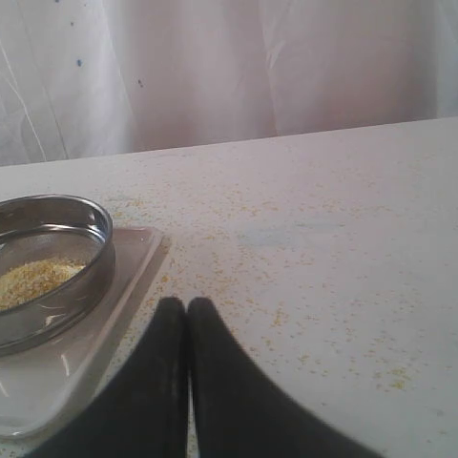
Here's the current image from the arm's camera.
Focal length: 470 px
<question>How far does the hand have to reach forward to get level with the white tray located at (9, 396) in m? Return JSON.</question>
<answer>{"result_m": 0.184}</answer>
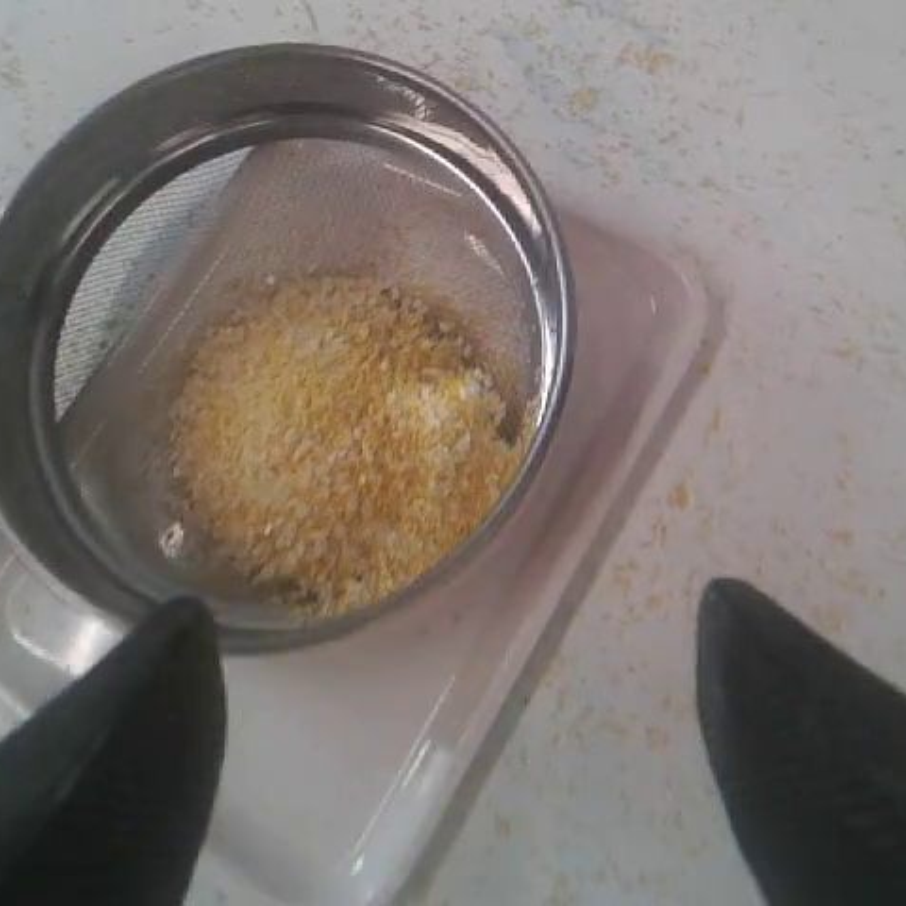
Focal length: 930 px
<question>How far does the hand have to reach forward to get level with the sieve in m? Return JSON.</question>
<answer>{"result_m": 0.280}</answer>
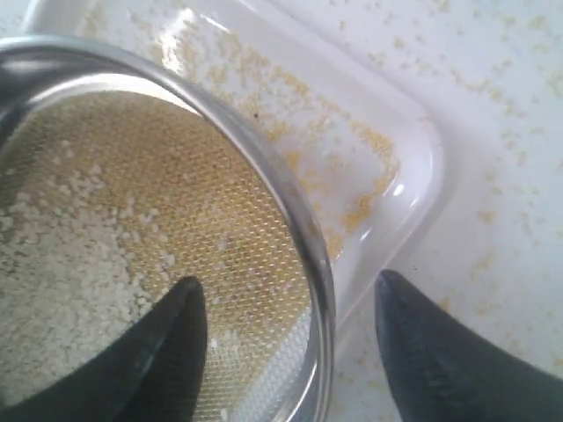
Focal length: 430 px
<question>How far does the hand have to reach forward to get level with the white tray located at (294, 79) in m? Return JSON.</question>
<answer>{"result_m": 0.080}</answer>
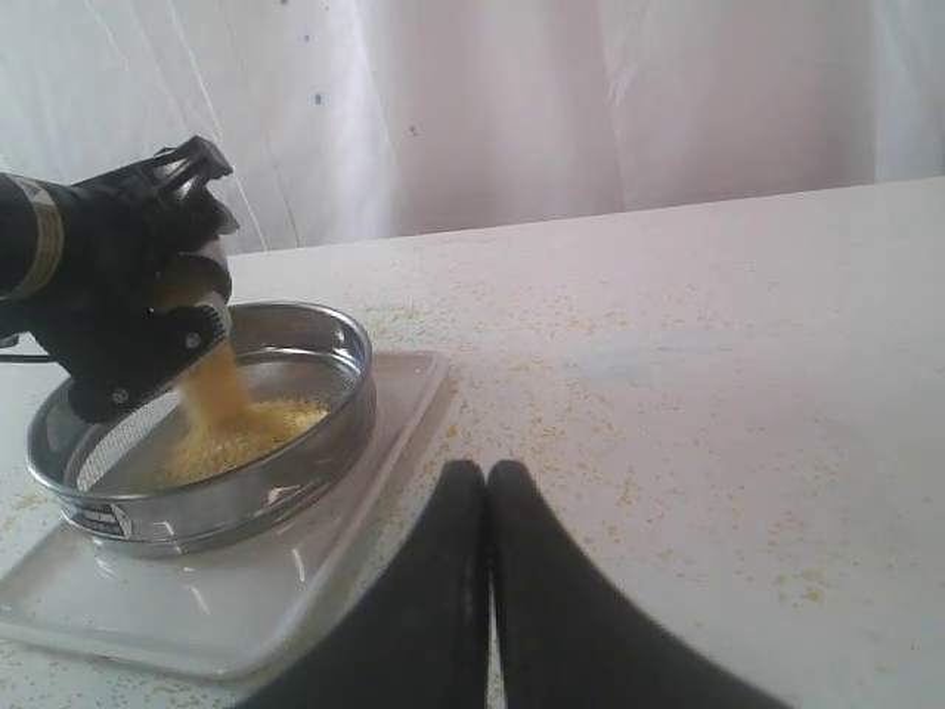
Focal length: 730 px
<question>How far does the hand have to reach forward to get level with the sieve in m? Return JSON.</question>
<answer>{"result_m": 0.403}</answer>
